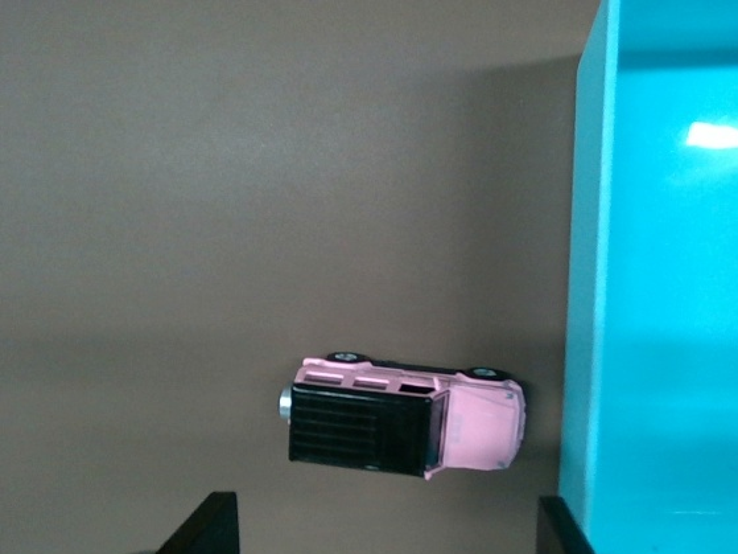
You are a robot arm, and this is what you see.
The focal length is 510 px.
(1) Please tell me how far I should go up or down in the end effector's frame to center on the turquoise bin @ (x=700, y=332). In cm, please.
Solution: up: 3.8 cm
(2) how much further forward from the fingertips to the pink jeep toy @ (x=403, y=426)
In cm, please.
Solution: approximately 9.0 cm
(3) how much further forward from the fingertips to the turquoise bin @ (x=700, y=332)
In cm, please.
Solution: approximately 12.2 cm
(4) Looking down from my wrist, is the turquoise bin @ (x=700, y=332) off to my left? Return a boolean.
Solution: false
